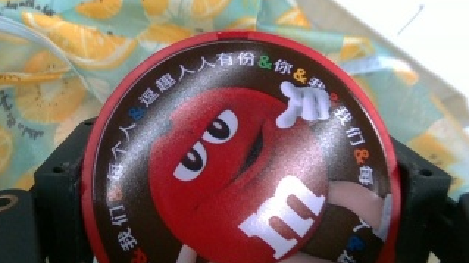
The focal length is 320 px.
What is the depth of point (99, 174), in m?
0.07
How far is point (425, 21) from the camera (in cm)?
19.3
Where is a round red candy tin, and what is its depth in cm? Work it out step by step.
Pixel: (241, 196)
Edges: (84, 161), (394, 159)
Span in the image = sqrt((394 - 84)**2 + (161 - 159)**2) = 310 px
Physical span ~ 6.8 cm
Distance = focal length * physical span / span in the image = 320 * 6.8 / 310 = 7.0 cm
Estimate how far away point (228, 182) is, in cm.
6.9
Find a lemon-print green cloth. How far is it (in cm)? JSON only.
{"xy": [25, 93], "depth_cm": 19.7}
